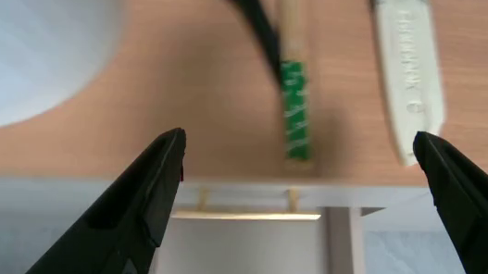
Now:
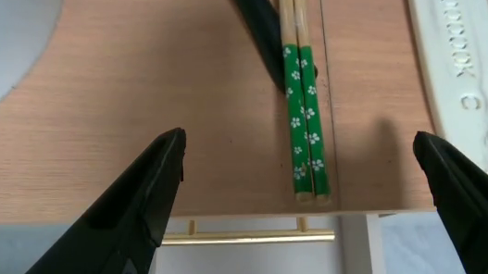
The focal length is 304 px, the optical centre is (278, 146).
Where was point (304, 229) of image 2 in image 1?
[293, 210]
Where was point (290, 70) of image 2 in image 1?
[285, 79]
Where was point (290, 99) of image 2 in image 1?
[284, 98]
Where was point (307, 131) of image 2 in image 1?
[298, 122]
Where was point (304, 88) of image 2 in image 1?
[296, 92]
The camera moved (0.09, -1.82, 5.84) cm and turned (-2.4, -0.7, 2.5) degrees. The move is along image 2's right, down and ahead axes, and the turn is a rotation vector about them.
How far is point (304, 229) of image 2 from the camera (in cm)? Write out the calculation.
Match in image 1: (293, 210)
Lens distortion: small
Without the rotation = (293, 210) rotated by (2.4, 0.7, -2.5) degrees = (299, 196)
Parallax in y = 196 - 229 = -33 px
Pixels from centre = 196 - 146 = 50 px
Depth = (focal length * move down - pixels from centre * move ahead) / parallax = (304 * (-1.82) - 50 * 5.84) / (-33) = (-553.28 - 292) / (-33) = -845.28 / (-33) = 25.6 cm
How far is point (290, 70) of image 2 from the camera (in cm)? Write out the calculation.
Match in image 1: (285, 79)
Lens distortion: small
Without the rotation = (285, 79) rotated by (2.4, 0.7, -2.5) degrees = (286, 65)
Parallax in y = 65 - 70 = -5 px, too small to triangulate
Depth by eye ~ 15.2 cm
